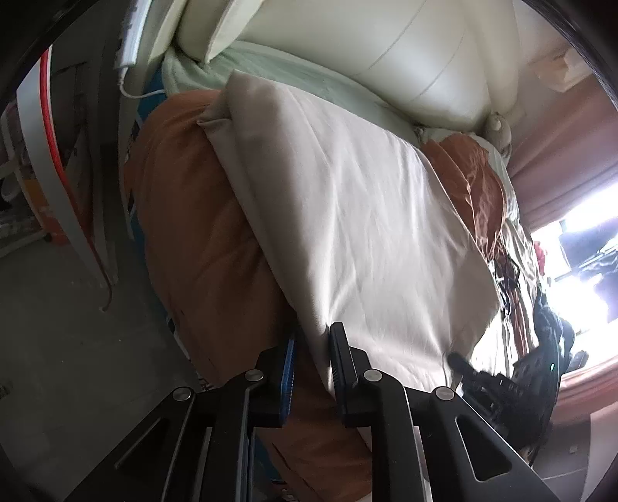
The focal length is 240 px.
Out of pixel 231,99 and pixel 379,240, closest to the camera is pixel 231,99.
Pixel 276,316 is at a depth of 4.7 inches.
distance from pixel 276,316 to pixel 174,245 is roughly 3.1 inches
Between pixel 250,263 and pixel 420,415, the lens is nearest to pixel 420,415.
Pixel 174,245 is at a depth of 5.1 inches.
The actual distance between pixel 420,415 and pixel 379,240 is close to 5.2 inches.
